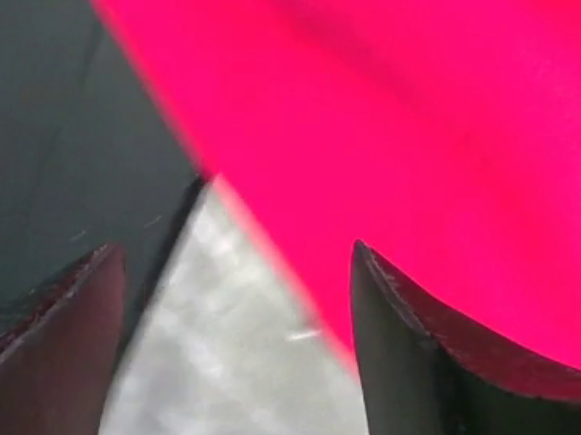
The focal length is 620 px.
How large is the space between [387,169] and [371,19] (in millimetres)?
67

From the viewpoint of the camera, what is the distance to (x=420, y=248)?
0.289 m

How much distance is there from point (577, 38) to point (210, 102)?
0.164 m

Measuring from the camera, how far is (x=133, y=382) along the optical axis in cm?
30.8

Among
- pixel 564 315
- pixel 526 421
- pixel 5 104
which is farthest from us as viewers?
pixel 564 315

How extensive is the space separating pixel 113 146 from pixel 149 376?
0.381 ft

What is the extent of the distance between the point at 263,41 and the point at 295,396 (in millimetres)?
173

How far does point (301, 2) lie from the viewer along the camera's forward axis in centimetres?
26.4

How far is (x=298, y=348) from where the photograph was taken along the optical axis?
12.07 inches

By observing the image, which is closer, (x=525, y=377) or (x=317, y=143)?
(x=525, y=377)

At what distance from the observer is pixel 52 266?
290 millimetres

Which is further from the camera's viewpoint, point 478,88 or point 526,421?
point 478,88

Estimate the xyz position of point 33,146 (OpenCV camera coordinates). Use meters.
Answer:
(-0.118, -0.033, 0.276)

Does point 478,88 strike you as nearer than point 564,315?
Yes

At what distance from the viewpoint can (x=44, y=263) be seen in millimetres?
290

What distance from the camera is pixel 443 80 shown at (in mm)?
273

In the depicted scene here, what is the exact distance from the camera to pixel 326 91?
27.2 cm

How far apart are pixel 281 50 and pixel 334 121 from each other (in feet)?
0.128

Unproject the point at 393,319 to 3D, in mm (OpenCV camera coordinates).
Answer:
(16, 16, 101)

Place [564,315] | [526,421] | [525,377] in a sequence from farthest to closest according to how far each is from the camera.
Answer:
[564,315] → [525,377] → [526,421]

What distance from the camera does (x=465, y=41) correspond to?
27.1 cm

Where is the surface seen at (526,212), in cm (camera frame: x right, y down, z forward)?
(10.7, -0.3, 28.6)

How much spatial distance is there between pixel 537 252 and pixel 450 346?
222 millimetres
